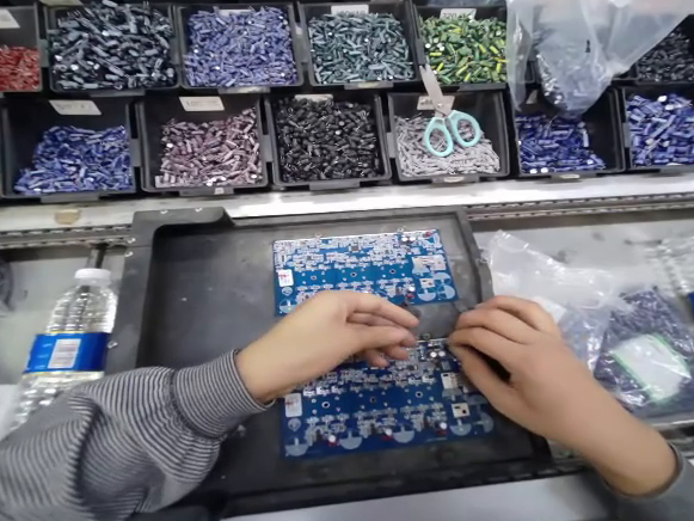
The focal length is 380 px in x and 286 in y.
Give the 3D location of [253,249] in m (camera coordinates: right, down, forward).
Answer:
(-0.089, -0.015, 0.364)

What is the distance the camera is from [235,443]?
0.30 meters

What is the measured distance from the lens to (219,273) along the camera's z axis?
35.4cm

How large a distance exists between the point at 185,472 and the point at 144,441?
3.2cm

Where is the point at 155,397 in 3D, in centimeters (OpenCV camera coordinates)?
(-10.0, 9.4, 21.1)

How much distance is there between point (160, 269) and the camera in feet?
1.18

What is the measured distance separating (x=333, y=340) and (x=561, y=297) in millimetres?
310

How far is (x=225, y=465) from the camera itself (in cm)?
29.6

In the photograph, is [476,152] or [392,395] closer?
[392,395]

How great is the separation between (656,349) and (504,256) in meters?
0.19

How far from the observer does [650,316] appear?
0.41m

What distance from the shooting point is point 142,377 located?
22.4 centimetres

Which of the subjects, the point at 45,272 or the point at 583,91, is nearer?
the point at 583,91

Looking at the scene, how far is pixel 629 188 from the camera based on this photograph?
1.346 feet

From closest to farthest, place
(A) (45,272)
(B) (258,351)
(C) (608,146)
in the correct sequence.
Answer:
1. (B) (258,351)
2. (C) (608,146)
3. (A) (45,272)

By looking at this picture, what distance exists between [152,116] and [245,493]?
444 mm

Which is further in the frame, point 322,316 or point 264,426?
point 264,426

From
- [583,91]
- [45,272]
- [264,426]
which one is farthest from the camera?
[45,272]

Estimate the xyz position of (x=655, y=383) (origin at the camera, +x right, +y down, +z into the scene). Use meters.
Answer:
(0.297, 0.155, 0.369)

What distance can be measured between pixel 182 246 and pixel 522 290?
15.01 inches

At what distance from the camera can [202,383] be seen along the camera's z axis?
21.7 centimetres

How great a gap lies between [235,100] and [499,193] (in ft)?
1.03

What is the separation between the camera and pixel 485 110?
0.40 m
